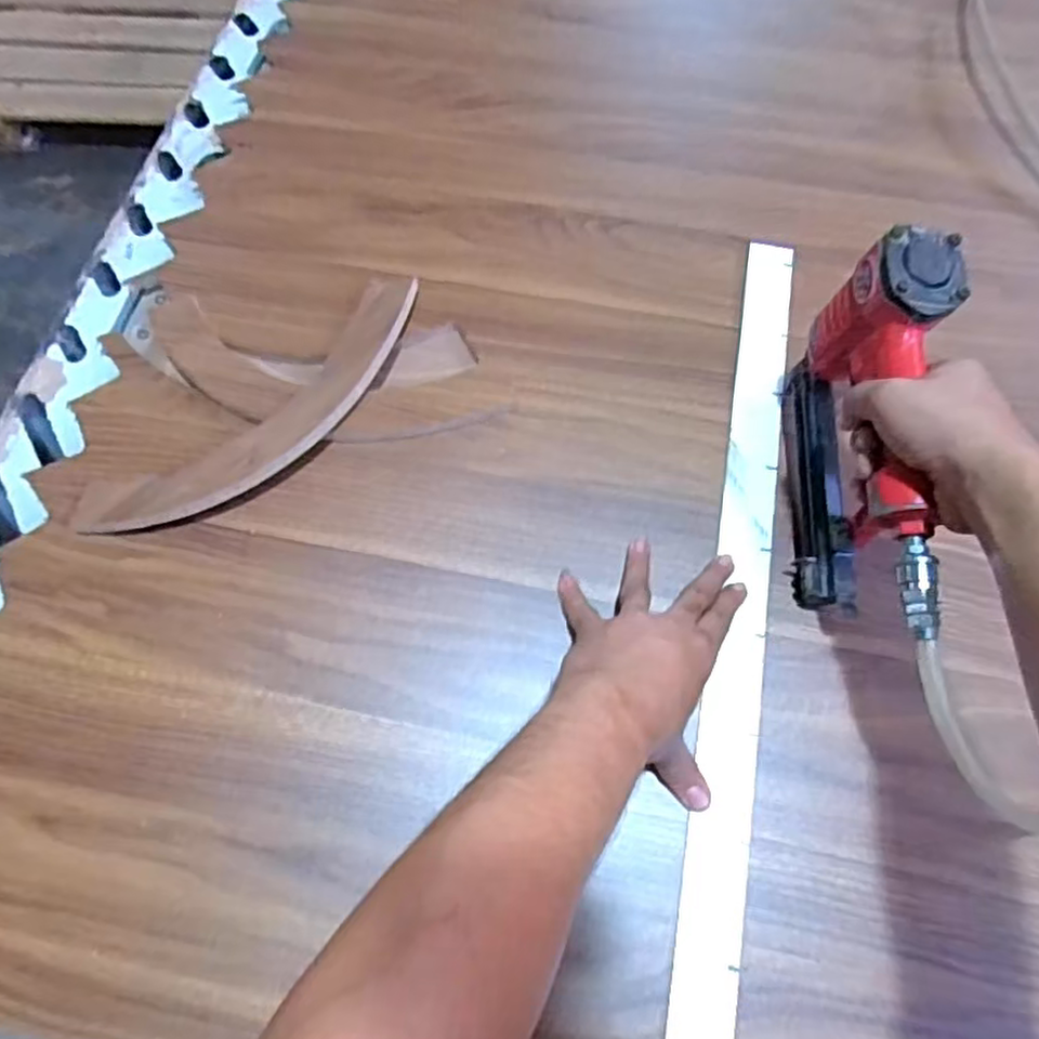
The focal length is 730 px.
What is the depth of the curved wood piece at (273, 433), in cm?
61.7
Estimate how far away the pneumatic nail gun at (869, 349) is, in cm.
50.1
